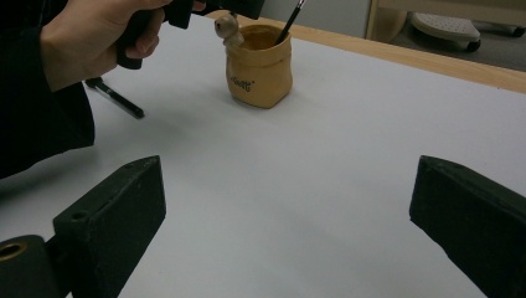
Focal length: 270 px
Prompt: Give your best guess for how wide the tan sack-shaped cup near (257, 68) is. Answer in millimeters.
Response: Approximately 77 millimeters.

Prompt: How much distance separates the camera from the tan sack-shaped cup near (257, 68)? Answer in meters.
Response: 0.300 meters or so.

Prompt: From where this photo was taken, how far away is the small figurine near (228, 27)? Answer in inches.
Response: Maybe 11.5 inches.

